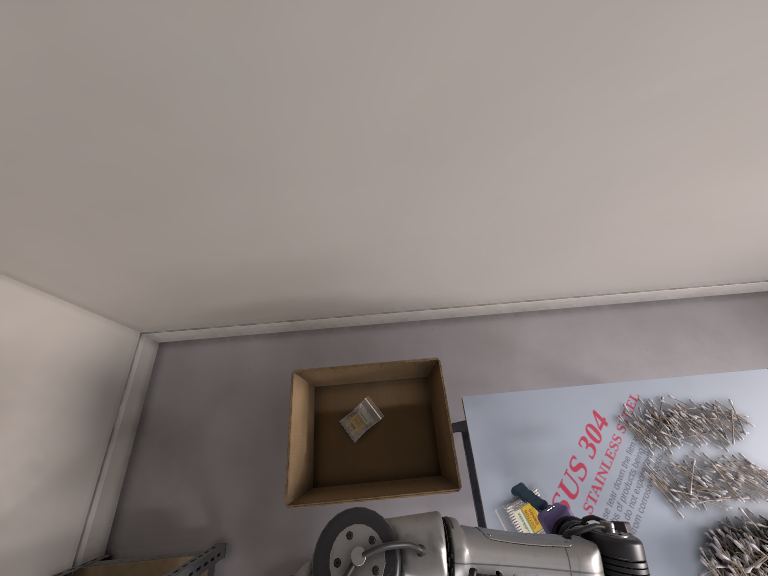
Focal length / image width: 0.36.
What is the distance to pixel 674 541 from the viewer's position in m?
0.574

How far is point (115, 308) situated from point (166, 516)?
0.752m

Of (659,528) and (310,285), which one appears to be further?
(310,285)

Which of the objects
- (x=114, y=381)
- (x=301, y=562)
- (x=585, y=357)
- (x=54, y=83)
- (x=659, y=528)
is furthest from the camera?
(x=585, y=357)

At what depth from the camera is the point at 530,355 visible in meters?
1.286

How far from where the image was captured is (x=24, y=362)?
839mm

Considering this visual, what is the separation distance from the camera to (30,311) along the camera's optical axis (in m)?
0.863

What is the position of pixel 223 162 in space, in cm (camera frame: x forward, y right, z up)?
(55.2, -29.7, 23.2)

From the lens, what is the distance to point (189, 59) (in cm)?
40.5

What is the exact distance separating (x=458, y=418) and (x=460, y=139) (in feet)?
3.345

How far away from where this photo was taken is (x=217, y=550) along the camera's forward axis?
0.959 m

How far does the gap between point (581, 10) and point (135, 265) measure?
42.39 inches

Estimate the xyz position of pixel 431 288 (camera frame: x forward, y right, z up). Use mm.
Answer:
(1106, 176, -2)

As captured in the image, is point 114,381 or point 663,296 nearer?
point 114,381

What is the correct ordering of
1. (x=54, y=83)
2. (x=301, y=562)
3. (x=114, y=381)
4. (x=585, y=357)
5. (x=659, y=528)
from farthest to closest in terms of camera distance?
(x=585, y=357)
(x=114, y=381)
(x=301, y=562)
(x=659, y=528)
(x=54, y=83)

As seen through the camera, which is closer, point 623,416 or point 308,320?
point 623,416

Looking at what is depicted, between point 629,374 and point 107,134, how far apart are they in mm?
1765

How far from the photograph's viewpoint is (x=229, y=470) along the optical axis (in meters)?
1.111

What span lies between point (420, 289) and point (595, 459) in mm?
670

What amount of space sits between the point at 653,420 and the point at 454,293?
65.6cm

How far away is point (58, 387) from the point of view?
92.1cm

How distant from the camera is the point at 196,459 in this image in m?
1.129

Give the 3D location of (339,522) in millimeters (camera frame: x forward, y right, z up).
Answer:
(333, -50, -261)
